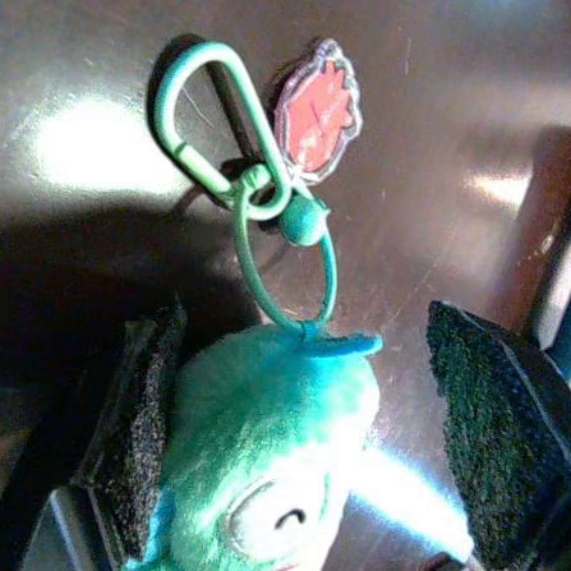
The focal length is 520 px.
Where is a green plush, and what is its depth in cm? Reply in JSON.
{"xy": [275, 406], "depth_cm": 9.2}
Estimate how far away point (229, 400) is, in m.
0.094
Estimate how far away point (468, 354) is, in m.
0.093
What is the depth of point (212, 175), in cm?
10.1
